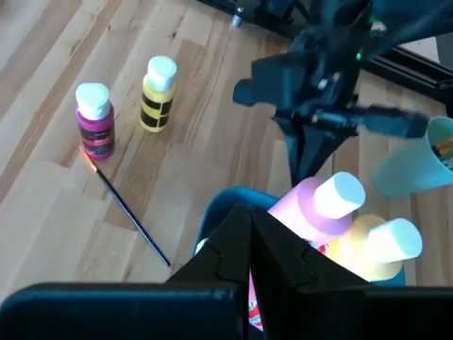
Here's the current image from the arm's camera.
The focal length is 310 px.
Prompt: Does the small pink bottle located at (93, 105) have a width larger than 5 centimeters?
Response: No.

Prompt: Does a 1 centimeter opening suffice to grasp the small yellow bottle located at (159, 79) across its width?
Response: No.

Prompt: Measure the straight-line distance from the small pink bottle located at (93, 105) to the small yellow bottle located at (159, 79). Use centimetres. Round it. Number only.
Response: 7

